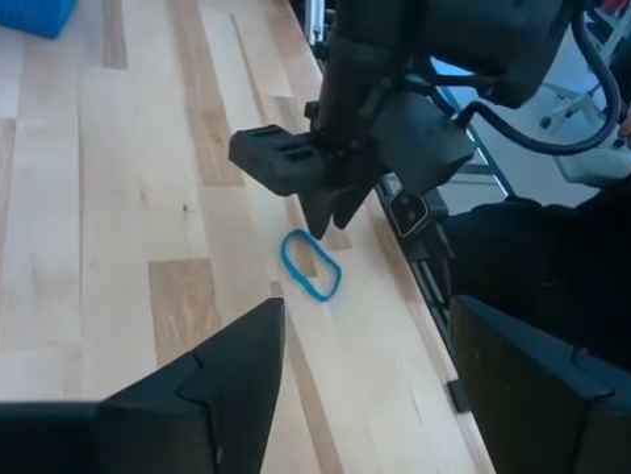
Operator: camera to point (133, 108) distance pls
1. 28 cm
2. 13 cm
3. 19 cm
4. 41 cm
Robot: 4
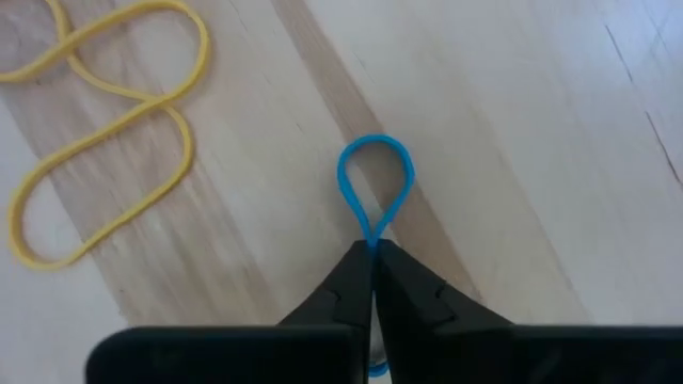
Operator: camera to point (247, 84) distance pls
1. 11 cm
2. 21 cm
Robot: 1
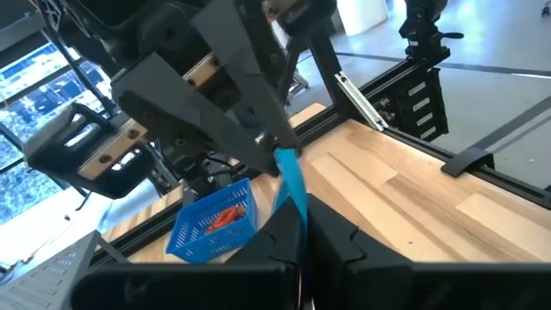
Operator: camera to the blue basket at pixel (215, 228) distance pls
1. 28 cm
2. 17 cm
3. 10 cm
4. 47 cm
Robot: 4
